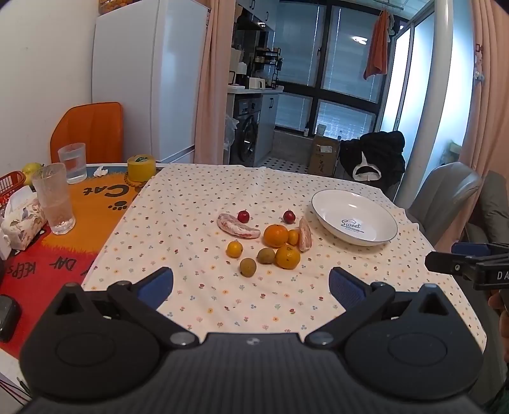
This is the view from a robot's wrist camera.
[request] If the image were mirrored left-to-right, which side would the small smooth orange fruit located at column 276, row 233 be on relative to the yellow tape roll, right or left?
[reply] Left.
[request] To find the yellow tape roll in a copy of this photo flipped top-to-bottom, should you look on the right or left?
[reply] Left.
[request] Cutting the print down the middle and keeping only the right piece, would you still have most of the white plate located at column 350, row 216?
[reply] Yes.
